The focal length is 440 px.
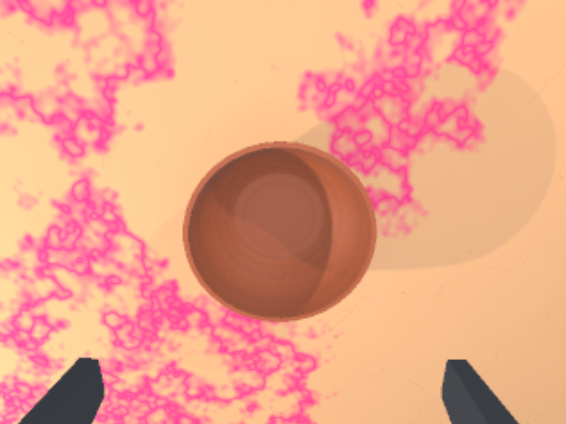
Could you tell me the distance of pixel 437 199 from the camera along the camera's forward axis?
0.296 metres

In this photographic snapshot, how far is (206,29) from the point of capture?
25.9cm

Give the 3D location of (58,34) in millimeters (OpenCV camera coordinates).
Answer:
(-126, -99, 258)

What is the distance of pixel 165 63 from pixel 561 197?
26.9 cm

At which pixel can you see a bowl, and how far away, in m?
[280, 231], 0.295 m

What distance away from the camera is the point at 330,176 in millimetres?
270

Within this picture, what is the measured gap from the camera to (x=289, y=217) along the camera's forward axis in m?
0.292

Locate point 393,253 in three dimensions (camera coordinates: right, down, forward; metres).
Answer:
(0.077, 0.029, 0.307)

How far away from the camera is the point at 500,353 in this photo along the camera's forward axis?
0.337 metres

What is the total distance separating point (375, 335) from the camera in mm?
328

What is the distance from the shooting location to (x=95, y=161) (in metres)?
0.281

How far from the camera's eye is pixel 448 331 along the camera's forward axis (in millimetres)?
329
